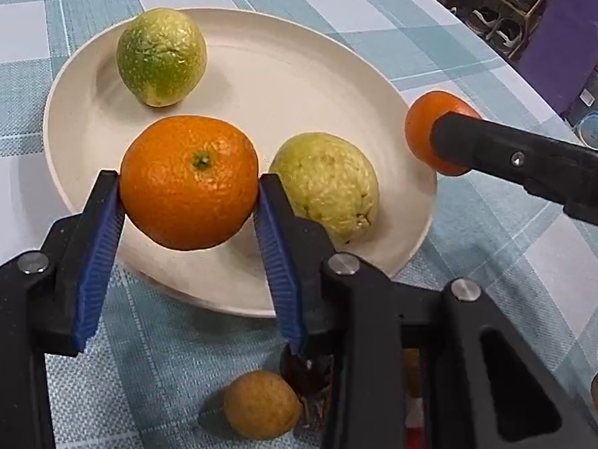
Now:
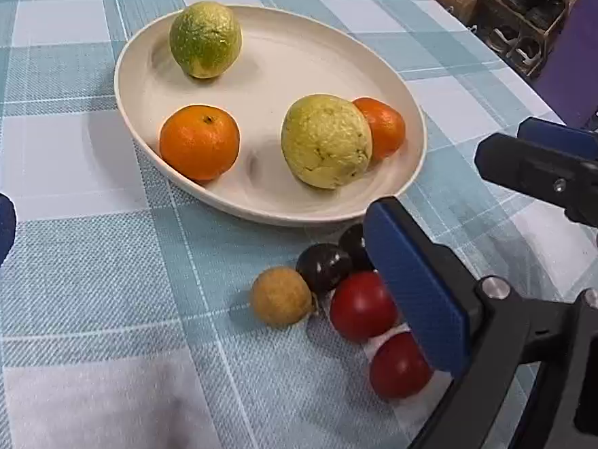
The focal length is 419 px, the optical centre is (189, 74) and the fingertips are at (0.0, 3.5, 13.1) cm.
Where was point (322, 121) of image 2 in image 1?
[317, 172]
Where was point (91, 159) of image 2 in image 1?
[20, 220]
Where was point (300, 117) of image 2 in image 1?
[291, 162]
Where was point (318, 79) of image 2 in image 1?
[301, 98]
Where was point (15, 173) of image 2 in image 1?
out of view
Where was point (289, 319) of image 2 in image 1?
[273, 434]
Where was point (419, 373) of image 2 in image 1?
out of view
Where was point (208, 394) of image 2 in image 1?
out of view
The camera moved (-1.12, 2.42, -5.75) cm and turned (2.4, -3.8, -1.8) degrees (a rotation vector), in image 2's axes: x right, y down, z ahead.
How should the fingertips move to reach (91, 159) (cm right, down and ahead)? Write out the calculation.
Same point in image 1: (20, 220)
Lens distortion: too large to triangulate
Depth by eye ≈ 23.0 cm
Right of the camera ≈ -5.5 cm
Down from the camera ≈ 4.8 cm
Offset = (right, down, depth) - fingertips = (-5.5, 4.8, 23.0) - (0.0, 3.5, 13.1) = (-5.5, 1.3, 9.9) cm
Would closing now pinch that exact spot? no
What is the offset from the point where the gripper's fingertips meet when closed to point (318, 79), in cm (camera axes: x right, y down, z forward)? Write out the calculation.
Same point in image 1: (301, 98)
Lens distortion: small
Corrected for the turn = (301, 98) rotated by (-2.4, 3.8, 1.8) degrees = (331, 120)
Disparity in y = 120 - 79 = 41 px
Pixels from centre = 120 - 74 = 46 px
Depth = (focal length × move down - pixels from centre × move ahead) / disparity = (419 × 2.42 - 46 × (-5.75)) / 41 = (1013.98 - (-264.5)) / 41 = 1278.48 / 41 = 31.2 cm
Right of the camera ≈ 10.0 cm
Down from the camera ≈ 0.3 cm
Offset = (right, down, depth) - fingertips = (10.0, 0.3, 31.2) - (0.0, 3.5, 13.1) = (10.0, -3.2, 18.1) cm
Would closing now pinch that exact spot? no
